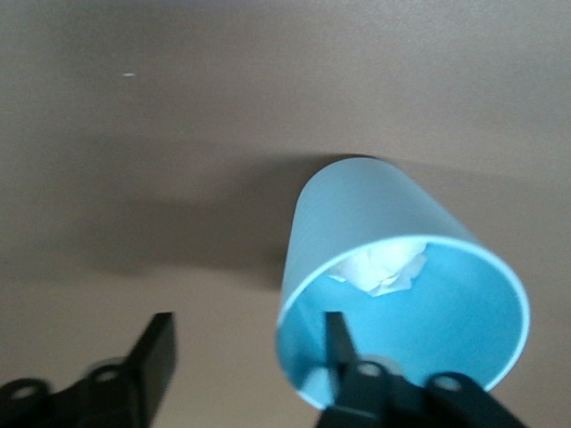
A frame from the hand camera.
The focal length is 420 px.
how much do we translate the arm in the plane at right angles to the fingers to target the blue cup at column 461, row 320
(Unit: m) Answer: right 0.074m, then up 0.013m
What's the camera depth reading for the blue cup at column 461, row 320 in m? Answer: around 0.143m
